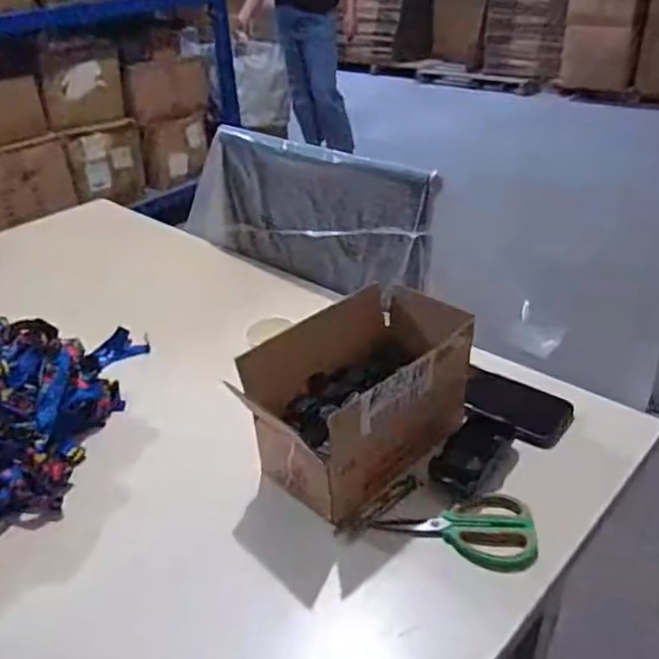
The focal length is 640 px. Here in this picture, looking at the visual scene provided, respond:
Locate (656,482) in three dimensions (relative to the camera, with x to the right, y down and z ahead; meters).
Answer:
(0.934, 0.439, 1.833)

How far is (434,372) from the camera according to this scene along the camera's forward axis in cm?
62.4

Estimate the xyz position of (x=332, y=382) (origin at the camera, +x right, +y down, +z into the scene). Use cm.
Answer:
(0.4, 5.8, 70.7)

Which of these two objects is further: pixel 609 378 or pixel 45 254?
pixel 609 378

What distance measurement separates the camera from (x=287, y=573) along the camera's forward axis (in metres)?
0.571

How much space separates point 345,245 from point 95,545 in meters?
0.555

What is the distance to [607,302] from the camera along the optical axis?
6.589 ft

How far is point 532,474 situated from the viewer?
0.653 m

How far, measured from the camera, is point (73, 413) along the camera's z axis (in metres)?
0.724

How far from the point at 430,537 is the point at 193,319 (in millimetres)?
594

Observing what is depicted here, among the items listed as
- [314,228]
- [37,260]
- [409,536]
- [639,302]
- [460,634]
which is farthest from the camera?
[639,302]

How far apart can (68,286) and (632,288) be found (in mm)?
1586

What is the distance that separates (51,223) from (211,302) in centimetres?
35.7

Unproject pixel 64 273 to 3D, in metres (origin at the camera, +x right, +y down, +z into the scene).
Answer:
(-0.459, -0.097, 1.107)

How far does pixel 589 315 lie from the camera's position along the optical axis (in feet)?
6.795

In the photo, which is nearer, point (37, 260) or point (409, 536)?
point (409, 536)

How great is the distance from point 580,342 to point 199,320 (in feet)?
4.801

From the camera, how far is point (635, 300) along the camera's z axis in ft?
6.256

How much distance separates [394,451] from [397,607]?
0.146 meters

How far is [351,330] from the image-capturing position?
2.369 ft

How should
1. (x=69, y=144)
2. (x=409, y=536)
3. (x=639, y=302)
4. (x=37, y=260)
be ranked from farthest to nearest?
(x=69, y=144) > (x=639, y=302) > (x=37, y=260) > (x=409, y=536)

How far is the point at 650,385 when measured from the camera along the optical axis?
1850 mm

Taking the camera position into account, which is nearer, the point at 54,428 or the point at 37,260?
the point at 54,428
